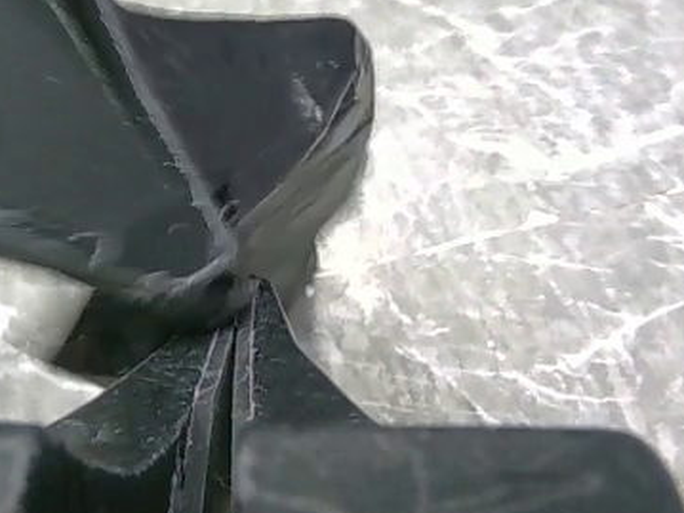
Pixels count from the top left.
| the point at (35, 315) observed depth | 19 in. |
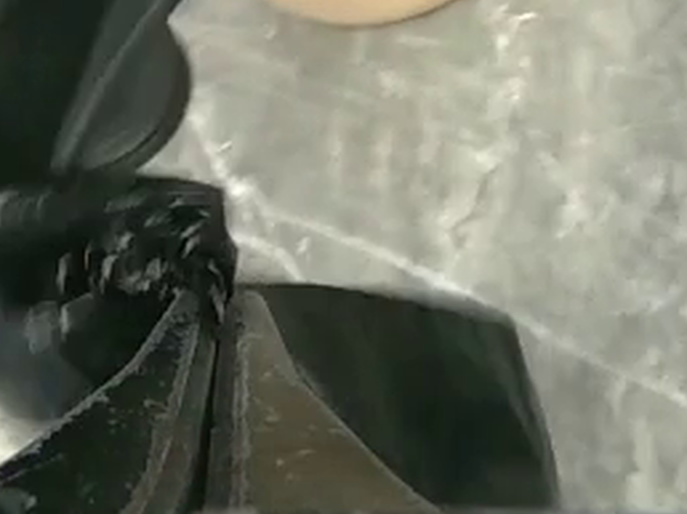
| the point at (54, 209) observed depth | 5 in. |
